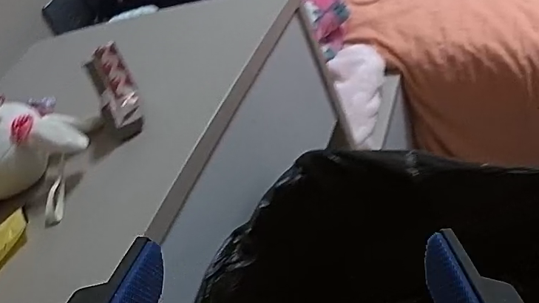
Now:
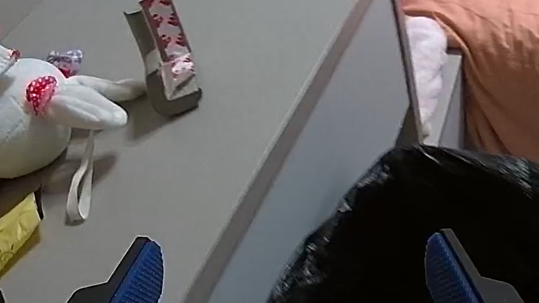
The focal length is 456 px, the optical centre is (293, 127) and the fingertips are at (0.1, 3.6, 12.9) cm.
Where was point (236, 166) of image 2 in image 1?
[167, 171]
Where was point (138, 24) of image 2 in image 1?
[92, 71]
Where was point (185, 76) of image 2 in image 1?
[130, 108]
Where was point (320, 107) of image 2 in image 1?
[235, 123]
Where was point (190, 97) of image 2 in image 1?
[135, 124]
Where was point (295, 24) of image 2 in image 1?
[215, 60]
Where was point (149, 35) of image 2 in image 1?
[101, 79]
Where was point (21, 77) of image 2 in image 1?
[7, 116]
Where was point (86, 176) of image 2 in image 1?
[59, 188]
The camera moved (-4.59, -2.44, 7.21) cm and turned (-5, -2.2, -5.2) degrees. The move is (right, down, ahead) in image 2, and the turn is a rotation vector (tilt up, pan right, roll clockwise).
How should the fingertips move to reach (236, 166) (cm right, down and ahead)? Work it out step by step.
Match in image 1: (167, 171)
Lens distortion: too large to triangulate
Depth ≈ 23.0 cm
Right of the camera = (x − centre x) × depth ÷ focal length = (236 − 293) × 23.0 ÷ 456 = -2.9 cm
Down from the camera = (y − centre y) × depth ÷ focal length = (166 − 127) × 23.0 ÷ 456 = 2.0 cm
From the fingertips = (right, down, depth) − fingertips = (-2.9, 2.0, 23.0) − (0.1, 3.6, 12.9) = (-3.0, -1.6, 10.1) cm
Is that point where the fingertips would close? no
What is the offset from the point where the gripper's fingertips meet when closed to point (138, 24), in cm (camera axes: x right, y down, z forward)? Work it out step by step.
Match in image 1: (92, 71)
Lens distortion: too large to triangulate
Depth ≈ 26.7 cm
Right of the camera ≈ -9.7 cm
Down from the camera ≈ -6.4 cm
From the fingertips = (right, down, depth) − fingertips = (-9.7, -6.4, 26.7) − (0.1, 3.6, 12.9) = (-9.8, -10.0, 13.8) cm
Is that point where the fingertips would close? no
